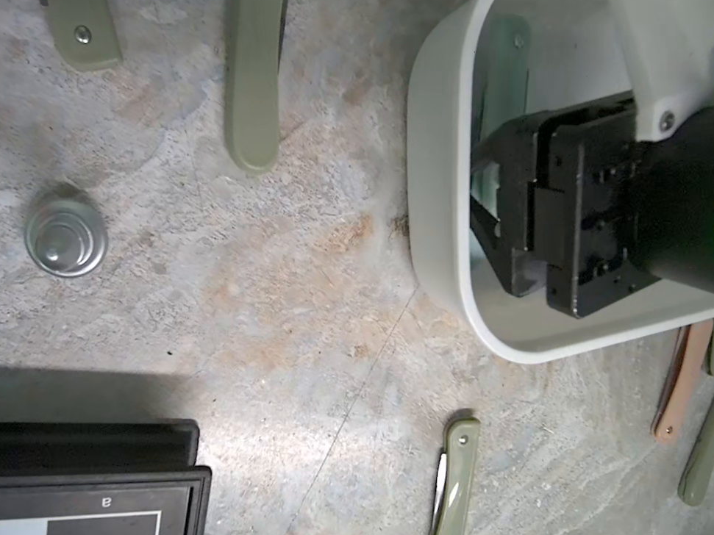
Q1. Checking: how far is the point at (256, 92) from my camera right now, in cm? No need to be exact. Answer in a sentence.
A1. It's roughly 21 centimeters from the lens.

Q2. Say how much deeper the point at (504, 489) sits than the point at (280, 450). Answer in cm. No need to be exact. Answer in a sentence.
A2. The point at (504, 489) is farther by 7 centimeters.

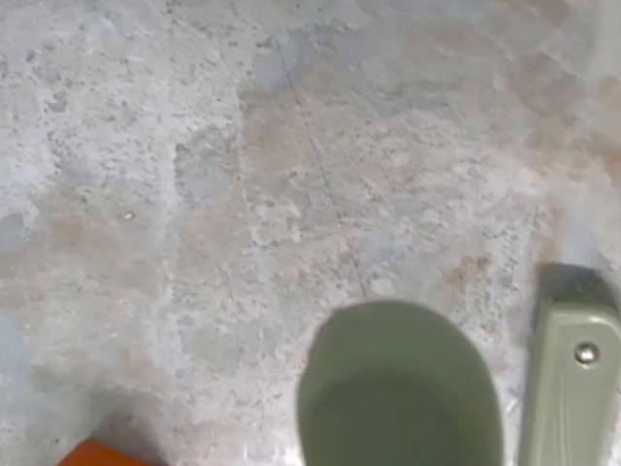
Q3. Checking: how far is the point at (205, 240) from my camera right now, in cm? No need to be exact. Answer in a sentence.
A3. It's roughly 18 centimeters from the lens.

